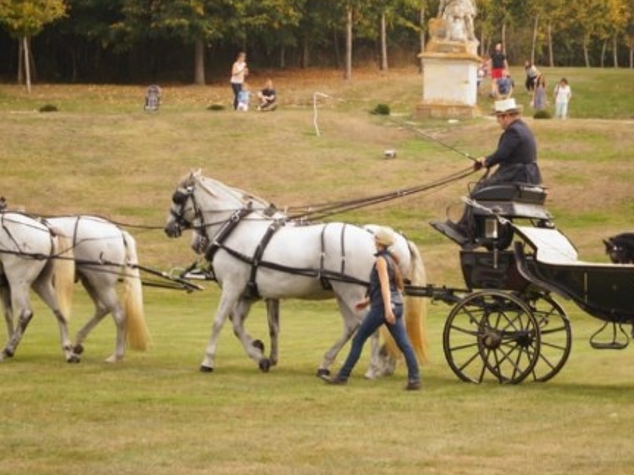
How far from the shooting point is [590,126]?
53338 mm

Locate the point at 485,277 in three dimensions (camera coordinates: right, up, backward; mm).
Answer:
(1911, -459, -19136)

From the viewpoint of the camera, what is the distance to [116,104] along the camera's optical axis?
65961 millimetres

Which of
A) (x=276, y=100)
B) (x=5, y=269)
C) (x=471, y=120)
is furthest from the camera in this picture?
(x=276, y=100)

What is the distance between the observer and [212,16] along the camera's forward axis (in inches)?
3028

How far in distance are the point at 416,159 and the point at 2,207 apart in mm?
26769

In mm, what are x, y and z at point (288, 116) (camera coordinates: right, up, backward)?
(-956, 4045, -56290)

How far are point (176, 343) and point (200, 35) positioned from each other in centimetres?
5343

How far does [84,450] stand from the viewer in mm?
14479

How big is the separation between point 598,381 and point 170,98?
173ft

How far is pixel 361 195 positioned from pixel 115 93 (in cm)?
3080

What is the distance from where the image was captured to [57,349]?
23.6 meters

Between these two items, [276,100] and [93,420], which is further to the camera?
[276,100]

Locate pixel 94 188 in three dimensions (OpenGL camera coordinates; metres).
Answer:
(-5.89, 1.30, -44.69)

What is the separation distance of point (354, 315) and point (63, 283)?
4.24 metres

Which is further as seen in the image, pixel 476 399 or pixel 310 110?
pixel 310 110

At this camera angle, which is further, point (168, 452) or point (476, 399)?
point (476, 399)

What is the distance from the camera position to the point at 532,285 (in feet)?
62.6

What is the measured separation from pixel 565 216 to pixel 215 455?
91.9 feet

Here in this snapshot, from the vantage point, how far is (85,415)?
16545mm

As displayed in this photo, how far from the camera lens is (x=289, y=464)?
13912 mm

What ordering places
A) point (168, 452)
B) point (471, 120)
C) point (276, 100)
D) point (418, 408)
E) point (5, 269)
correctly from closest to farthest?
point (168, 452) < point (418, 408) < point (5, 269) < point (471, 120) < point (276, 100)

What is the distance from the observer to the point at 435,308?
32.7 metres
